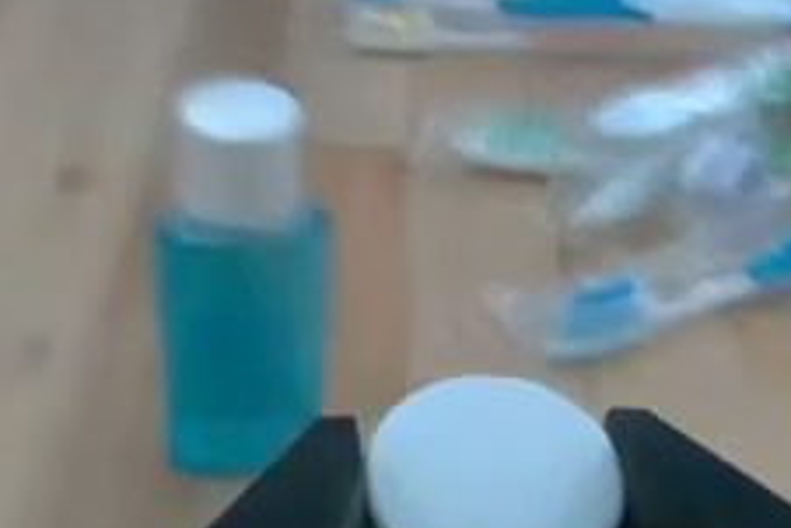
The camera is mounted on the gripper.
Q1. Counting pixel rows from the top of the image, which of the white cap near (232, 113) or the white-capped tube near (498, 498) has the higher row index?
A1. The white-capped tube.

Q2. Between the claim that the white cap near (232, 113) is further left than the white-capped tube near (498, 498) and the claim that the white-capped tube near (498, 498) is further left than the white cap near (232, 113), which is correct, the second claim or the first claim?
A2. The first claim.

Q3. If the white cap near (232, 113) were picked up and set down right beside the white-capped tube near (498, 498), would it have moved mostly toward the camera or away from the camera?
A3. Toward the camera.

Q4. For someone opposite the camera, to bring the white cap near (232, 113) closer to the white-capped tube near (498, 498), should I say move it to your left or right?
A4. Left.

Q5. Ignoring the half of the frame that the toothbrush near (614, 309) is missing from, which half remains to look at, right or left?
A5. Right.

Q6. In pixel coordinates where y counts downward from the top row, which of the white-capped tube near (498, 498) or the white cap near (232, 113) has the larger y value?
A6. The white-capped tube.

